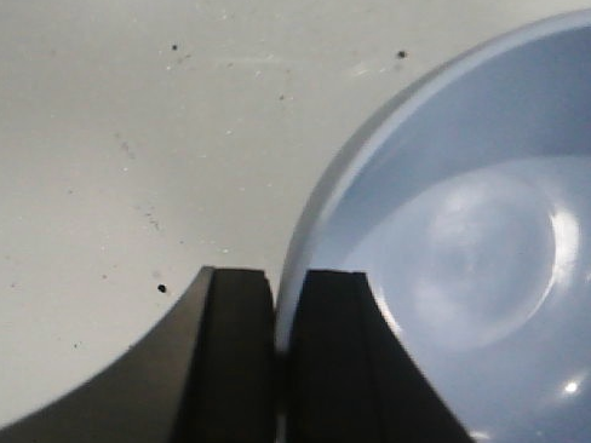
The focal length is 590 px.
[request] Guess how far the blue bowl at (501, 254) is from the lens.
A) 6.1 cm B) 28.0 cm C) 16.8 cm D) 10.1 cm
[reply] C
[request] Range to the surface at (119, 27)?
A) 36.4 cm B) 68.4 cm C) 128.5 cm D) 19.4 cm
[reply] D
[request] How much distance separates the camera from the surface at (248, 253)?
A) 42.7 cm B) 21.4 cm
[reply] B
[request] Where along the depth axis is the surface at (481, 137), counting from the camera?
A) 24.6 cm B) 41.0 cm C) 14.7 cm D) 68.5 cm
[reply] C
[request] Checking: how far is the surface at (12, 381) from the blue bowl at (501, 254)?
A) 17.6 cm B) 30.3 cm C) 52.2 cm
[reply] A
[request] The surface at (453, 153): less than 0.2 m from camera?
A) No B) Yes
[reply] B
